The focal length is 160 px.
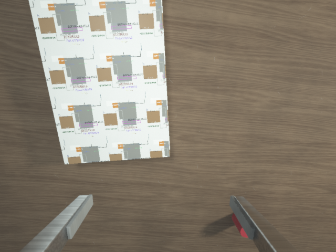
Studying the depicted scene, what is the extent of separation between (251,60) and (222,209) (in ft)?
0.79

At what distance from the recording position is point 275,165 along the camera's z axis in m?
0.26

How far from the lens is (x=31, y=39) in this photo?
0.648 ft

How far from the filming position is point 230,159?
0.837 feet

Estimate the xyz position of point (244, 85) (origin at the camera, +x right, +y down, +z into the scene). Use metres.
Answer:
(0.109, -0.059, 0.229)

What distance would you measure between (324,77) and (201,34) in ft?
0.62

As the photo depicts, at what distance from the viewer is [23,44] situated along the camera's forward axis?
19.8 centimetres

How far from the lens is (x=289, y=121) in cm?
24.7

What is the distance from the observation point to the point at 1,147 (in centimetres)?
22.6

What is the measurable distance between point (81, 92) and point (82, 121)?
1.43 inches

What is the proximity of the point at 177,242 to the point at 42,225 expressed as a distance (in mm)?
230

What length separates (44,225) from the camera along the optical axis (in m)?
0.26

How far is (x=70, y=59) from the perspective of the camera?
0.18 metres

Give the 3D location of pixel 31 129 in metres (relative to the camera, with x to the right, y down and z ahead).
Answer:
(-0.193, 0.005, 0.223)

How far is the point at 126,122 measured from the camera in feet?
0.67

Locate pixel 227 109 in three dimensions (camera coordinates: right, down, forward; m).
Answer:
(0.087, -0.024, 0.236)
